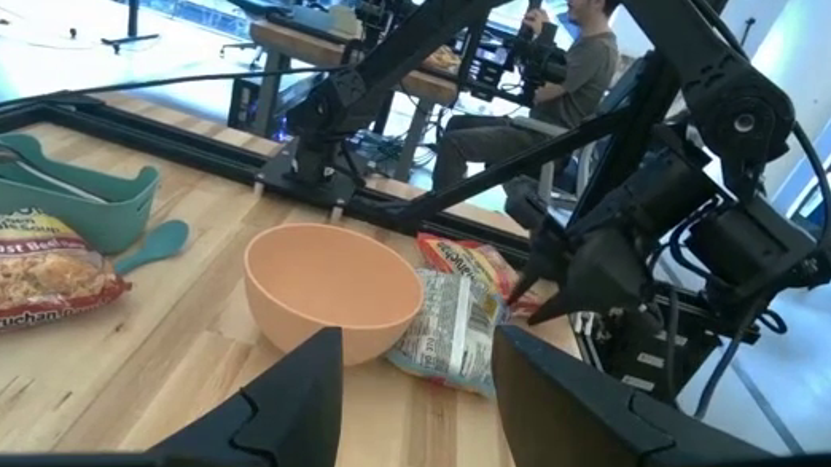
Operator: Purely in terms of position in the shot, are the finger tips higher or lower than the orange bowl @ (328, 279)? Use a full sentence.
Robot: In the shot, the finger tips appear lower than the orange bowl @ (328, 279).
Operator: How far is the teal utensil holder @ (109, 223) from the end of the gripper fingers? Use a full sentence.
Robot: Measured at the fingertips, my distance to the teal utensil holder @ (109, 223) is 43.5 cm.
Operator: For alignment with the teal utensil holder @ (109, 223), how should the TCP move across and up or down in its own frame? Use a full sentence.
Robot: The alignment correction needed for the teal utensil holder @ (109, 223) in the tool frame is 25.4 cm left and 7.1 cm down.
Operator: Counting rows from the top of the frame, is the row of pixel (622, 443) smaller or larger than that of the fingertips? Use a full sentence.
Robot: The row number is larger for pixel (622, 443).
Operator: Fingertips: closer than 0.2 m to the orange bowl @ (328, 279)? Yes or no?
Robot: no
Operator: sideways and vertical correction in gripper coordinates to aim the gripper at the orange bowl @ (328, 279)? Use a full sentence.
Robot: To line the gripper up with the orange bowl @ (328, 279) in its own frame, it should move 5.9 cm left and 12.7 cm down.
